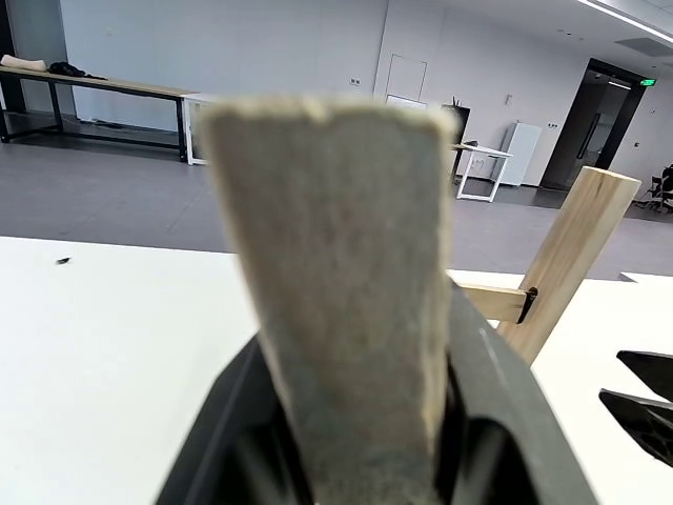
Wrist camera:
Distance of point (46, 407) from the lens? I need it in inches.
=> Approx. 9.7 inches.
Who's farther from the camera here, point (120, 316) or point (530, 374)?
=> Point (120, 316).
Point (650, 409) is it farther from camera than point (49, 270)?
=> Nope.
